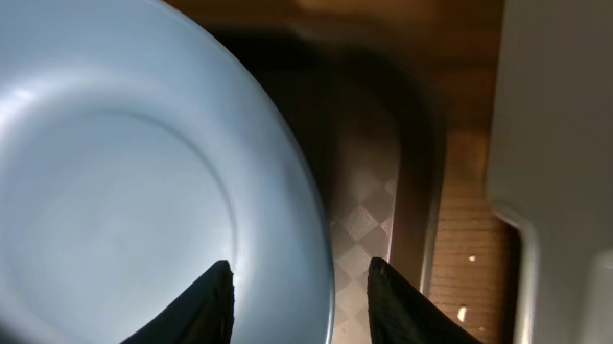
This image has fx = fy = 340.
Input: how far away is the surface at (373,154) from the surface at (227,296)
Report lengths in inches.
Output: 3.4 in
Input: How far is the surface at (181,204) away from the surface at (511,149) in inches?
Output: 5.6 in
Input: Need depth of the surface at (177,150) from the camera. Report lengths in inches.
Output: 5.7 in
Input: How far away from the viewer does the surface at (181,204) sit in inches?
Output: 5.9 in
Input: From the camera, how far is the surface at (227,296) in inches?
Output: 3.4 in
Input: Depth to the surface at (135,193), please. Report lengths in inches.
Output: 5.9 in
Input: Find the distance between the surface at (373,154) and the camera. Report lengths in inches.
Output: 5.7 in
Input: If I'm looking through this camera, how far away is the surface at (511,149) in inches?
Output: 5.5 in
